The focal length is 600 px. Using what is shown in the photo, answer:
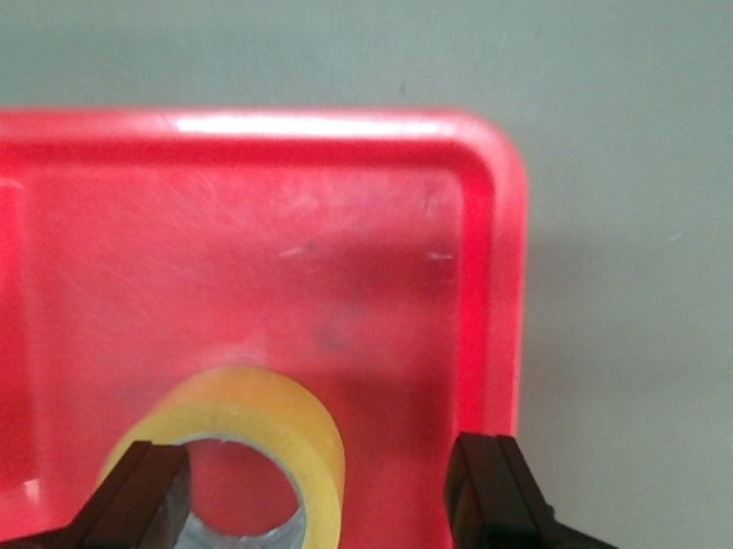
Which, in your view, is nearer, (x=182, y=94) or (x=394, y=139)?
(x=394, y=139)

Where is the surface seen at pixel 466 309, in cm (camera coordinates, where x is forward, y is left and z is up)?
(28.9, -4.8, -1.7)

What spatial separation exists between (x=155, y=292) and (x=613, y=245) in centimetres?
22.5

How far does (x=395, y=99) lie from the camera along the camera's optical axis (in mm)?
278

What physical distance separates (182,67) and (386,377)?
179mm

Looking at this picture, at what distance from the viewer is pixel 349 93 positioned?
27.8 cm

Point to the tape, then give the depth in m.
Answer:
(310, 458), 0.255 m

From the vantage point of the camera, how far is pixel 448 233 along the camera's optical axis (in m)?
0.287

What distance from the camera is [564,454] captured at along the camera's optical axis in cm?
30.6

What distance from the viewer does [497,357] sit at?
0.881 ft

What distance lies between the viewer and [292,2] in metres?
0.272

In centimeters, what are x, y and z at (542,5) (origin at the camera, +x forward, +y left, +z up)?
(27.0, -8.1, 12.3)

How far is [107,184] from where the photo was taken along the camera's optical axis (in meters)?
0.286

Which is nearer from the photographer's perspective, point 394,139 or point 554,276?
point 394,139

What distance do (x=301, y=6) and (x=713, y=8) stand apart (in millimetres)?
189

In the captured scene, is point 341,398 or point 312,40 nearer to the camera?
point 312,40

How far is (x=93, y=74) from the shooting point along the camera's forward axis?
278mm

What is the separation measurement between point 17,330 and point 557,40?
297 mm
